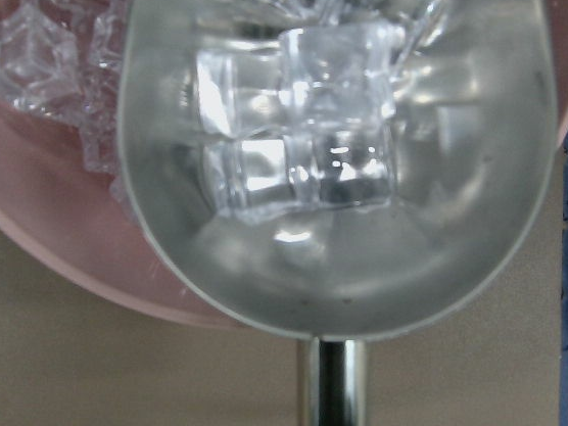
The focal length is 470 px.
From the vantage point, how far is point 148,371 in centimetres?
23.5

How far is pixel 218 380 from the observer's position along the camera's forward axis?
9.42 inches

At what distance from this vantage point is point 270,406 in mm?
243

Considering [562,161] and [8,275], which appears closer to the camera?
[8,275]

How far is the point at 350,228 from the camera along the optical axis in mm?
124

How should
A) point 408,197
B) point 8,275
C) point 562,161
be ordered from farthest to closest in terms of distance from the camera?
point 562,161 > point 8,275 > point 408,197

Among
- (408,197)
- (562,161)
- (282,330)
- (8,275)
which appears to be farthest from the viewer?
(562,161)

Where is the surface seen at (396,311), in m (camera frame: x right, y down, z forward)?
(0.026, 0.022, 0.108)

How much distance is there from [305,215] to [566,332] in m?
0.208

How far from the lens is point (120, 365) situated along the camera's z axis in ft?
0.767

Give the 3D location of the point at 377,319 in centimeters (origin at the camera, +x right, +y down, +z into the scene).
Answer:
(2.1, 2.4, 10.7)

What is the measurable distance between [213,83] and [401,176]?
0.057 metres

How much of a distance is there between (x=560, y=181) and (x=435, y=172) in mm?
162

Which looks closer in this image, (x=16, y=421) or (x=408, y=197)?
(x=408, y=197)

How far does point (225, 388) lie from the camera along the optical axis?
240 mm

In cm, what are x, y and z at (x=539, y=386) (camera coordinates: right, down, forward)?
(13.9, 9.4, 25.7)

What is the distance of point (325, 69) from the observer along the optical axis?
5.11 inches

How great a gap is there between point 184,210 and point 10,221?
0.182 ft

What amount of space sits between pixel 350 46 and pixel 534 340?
20.6 cm

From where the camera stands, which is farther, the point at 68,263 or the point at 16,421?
the point at 16,421

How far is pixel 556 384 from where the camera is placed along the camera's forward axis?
0.258m

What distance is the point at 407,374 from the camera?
24.9cm

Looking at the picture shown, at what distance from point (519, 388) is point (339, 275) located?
0.197 meters
